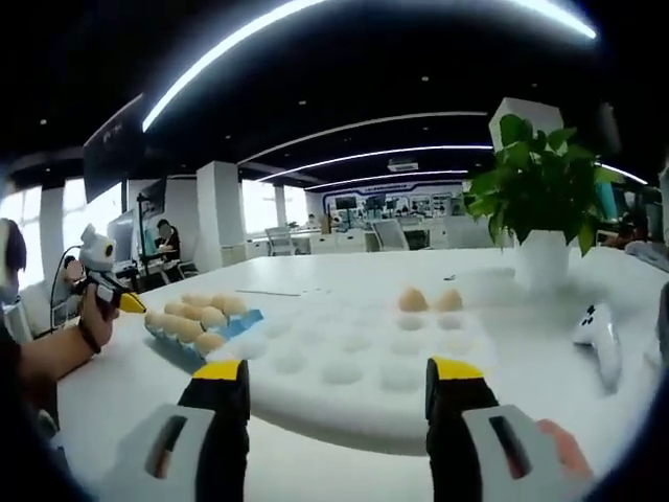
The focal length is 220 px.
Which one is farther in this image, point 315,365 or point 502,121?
point 502,121

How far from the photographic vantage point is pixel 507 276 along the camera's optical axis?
429mm

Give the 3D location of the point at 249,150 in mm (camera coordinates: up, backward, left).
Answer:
(2251, -3845, 1810)

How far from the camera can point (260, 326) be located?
0.28m

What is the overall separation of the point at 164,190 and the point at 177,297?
159.0 centimetres

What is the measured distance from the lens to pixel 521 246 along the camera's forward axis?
1.023 ft

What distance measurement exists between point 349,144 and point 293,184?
6.742ft

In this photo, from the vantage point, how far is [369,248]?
274.4 cm

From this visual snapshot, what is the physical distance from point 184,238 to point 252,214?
1854 mm

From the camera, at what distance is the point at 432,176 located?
496.9 cm

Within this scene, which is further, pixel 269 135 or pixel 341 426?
pixel 269 135

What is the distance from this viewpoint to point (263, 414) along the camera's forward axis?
0.514ft

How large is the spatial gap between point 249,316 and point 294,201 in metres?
5.68

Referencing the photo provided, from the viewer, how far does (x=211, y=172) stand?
149.85 inches

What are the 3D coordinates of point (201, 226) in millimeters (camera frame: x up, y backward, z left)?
(731, -4079, 2957)

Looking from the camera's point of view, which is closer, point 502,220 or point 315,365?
point 315,365

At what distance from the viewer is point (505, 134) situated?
27.9 cm

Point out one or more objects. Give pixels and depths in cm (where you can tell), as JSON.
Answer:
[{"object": "white egg tray", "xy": [355, 371], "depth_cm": 18.2}, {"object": "potted plant", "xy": [538, 188]}]
